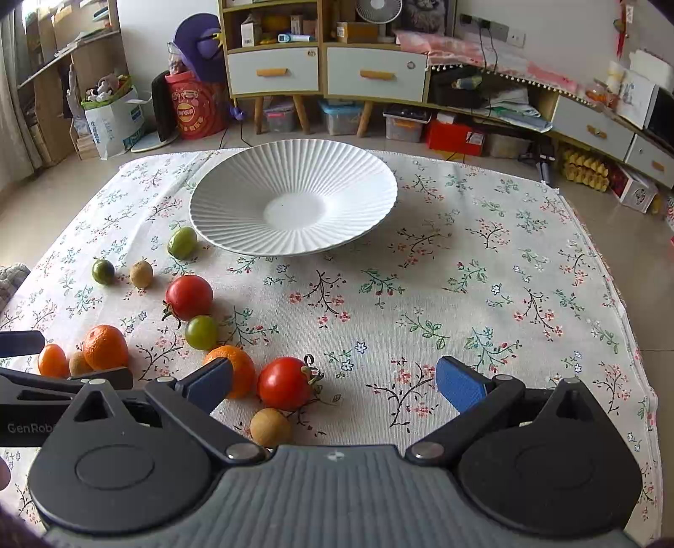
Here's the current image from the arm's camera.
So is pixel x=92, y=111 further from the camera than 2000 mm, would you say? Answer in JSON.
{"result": false}

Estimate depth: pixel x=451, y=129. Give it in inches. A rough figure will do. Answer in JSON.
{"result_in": 41}

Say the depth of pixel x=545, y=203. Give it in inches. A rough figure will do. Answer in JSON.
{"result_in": 14}

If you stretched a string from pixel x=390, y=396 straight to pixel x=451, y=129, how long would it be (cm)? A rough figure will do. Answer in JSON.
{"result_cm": 116}

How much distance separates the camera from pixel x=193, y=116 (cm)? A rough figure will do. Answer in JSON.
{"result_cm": 115}

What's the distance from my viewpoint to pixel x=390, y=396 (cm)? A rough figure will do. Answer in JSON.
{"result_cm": 21}

